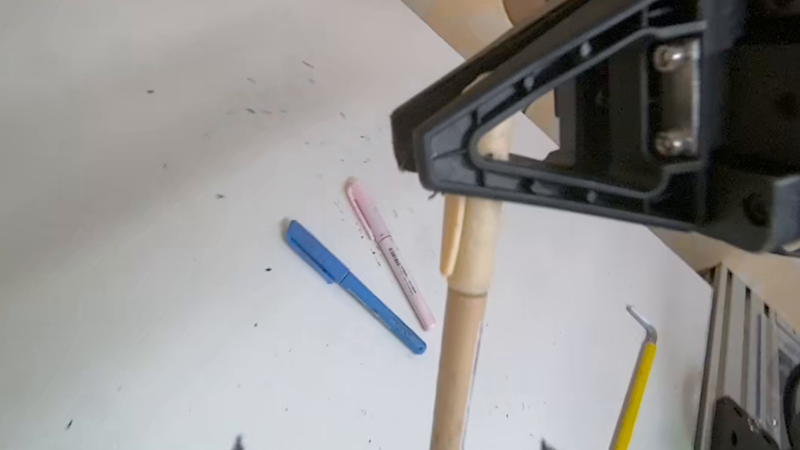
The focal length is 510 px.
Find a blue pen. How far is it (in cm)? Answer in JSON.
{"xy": [331, 267], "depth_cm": 38.6}
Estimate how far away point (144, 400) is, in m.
0.290
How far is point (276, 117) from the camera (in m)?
0.463
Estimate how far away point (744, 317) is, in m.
0.624
